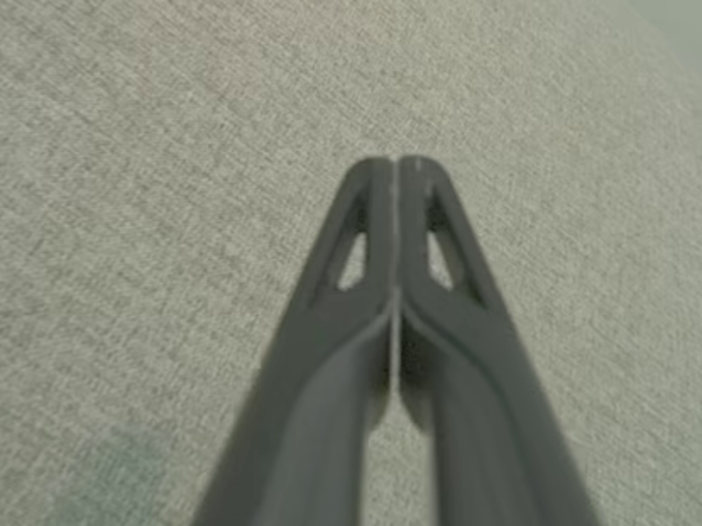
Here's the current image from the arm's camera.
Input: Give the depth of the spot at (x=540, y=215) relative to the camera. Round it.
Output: ~0.25 meters.
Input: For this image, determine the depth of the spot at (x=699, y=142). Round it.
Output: ~0.35 meters.
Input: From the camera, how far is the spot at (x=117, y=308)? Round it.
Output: ~0.16 meters.
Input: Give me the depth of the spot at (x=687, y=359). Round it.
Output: ~0.27 meters.
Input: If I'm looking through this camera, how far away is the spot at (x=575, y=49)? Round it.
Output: ~0.32 meters.
